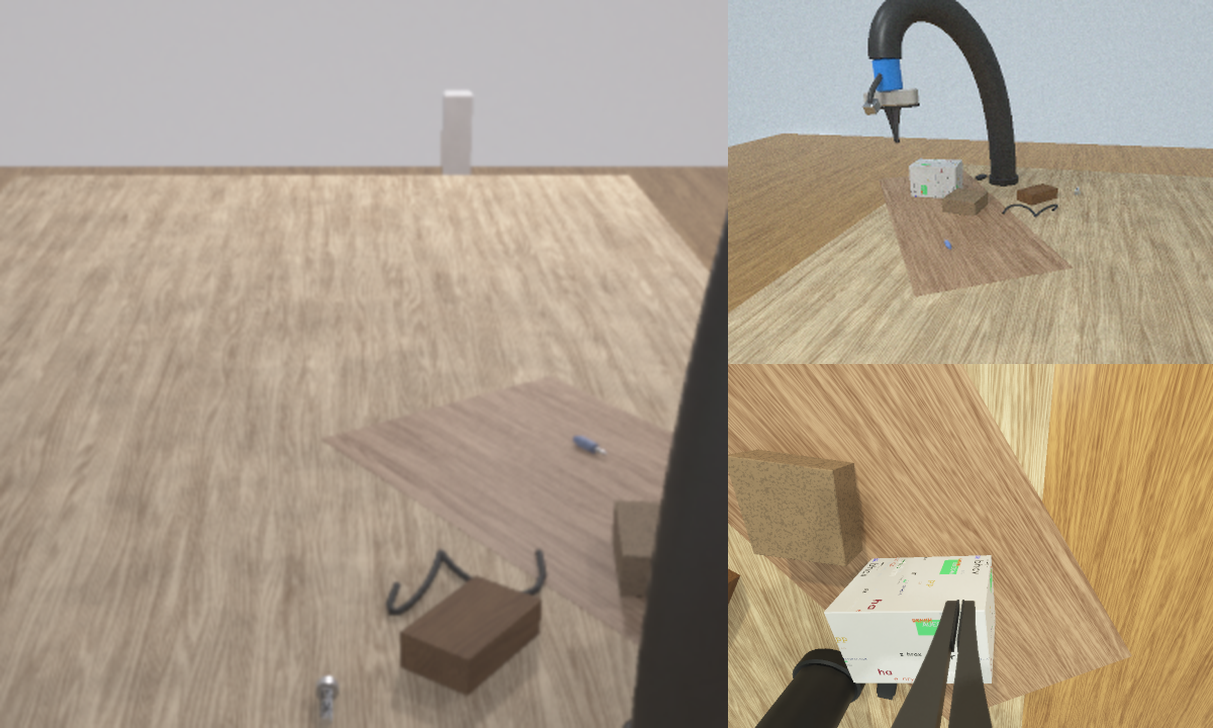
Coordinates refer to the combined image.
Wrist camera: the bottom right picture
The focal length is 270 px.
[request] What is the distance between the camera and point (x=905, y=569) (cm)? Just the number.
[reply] 26.9
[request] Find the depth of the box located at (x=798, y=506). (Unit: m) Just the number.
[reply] 0.241
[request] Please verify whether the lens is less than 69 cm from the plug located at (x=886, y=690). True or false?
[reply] true
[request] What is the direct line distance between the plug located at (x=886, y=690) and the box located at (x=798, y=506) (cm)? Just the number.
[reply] 26.9
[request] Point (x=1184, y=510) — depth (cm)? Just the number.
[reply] 93.9
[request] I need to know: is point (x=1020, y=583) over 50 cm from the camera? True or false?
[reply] false
